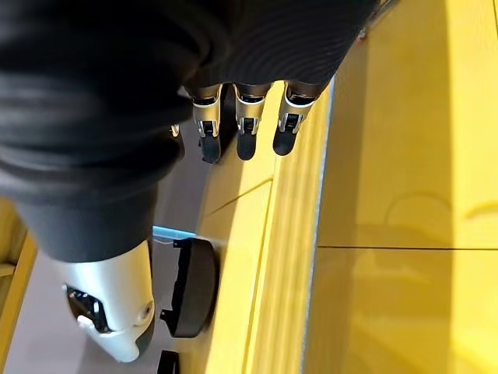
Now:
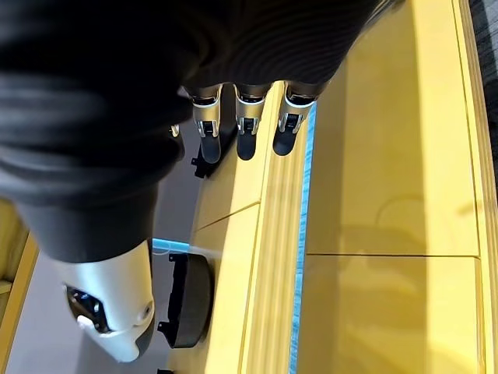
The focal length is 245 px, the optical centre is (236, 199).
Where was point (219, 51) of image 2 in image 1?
on the gripper
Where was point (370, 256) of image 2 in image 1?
[388, 250]
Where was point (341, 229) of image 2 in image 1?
[356, 221]
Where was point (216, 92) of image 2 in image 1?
on the gripper
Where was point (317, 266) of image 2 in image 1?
[328, 260]
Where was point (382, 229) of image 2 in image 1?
[402, 221]
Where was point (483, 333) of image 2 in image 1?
out of view
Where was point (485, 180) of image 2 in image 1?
out of view
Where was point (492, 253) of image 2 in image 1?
out of view
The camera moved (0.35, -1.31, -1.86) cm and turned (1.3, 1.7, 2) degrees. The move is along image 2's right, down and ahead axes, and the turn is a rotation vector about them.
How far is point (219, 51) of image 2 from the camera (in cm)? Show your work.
In image 1: it moves with the camera, so can't triangulate
Estimated depth ≈ 6.3 cm
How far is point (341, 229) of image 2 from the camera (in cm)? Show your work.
In image 1: (356, 221)
Lens distortion: small
Corrected for the turn = (356, 221) rotated by (-1.3, -1.7, -2) degrees = (348, 222)
Parallax in x = 348 − 341 = 7 px, too small to triangulate
Estimated depth ≈ 43.2 cm
